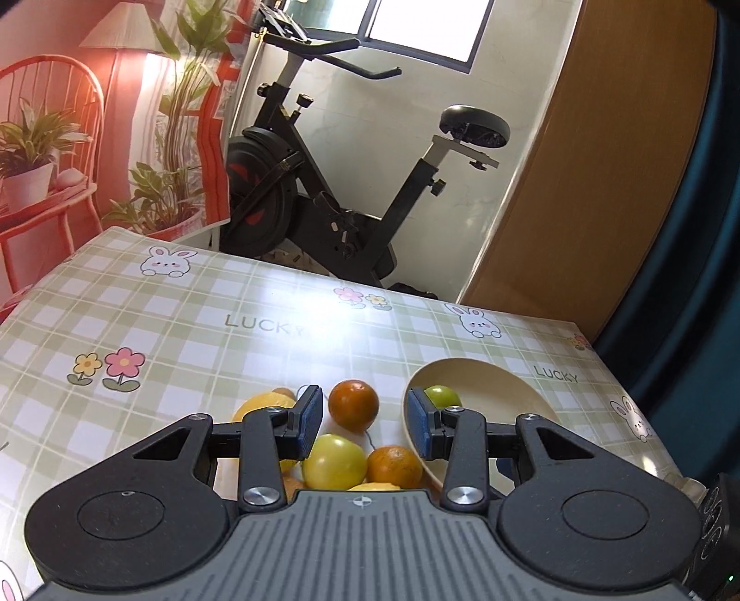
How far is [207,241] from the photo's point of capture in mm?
1207

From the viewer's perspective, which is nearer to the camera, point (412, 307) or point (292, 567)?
point (292, 567)

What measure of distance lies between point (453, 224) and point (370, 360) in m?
1.053

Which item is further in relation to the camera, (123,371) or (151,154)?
(151,154)

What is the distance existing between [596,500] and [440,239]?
4.430 ft

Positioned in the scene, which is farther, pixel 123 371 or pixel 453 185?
pixel 453 185

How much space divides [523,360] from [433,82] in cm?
105.6

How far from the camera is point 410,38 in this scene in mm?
1084

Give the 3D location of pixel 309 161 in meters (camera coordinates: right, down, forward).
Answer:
(-0.172, -0.494, 1.043)

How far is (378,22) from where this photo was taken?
108.2 centimetres

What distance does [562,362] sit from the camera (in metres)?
0.483

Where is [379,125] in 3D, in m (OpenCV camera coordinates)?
(0.064, -0.714, 1.186)

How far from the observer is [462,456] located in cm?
7.5

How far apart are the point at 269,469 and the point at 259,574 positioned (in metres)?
0.031

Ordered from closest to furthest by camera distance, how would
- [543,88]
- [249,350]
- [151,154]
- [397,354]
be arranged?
[249,350] → [397,354] → [151,154] → [543,88]

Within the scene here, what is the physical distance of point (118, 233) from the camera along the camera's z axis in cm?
43.6

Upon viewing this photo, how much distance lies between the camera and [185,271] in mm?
407

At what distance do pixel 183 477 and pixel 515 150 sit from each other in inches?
51.33

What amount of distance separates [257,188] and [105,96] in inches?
25.35

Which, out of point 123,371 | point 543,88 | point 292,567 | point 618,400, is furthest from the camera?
point 543,88

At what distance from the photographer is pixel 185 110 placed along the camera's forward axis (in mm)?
807

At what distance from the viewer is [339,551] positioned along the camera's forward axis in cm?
4.6

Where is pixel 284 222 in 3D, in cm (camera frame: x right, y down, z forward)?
(-27.1, -31.5, 116.4)
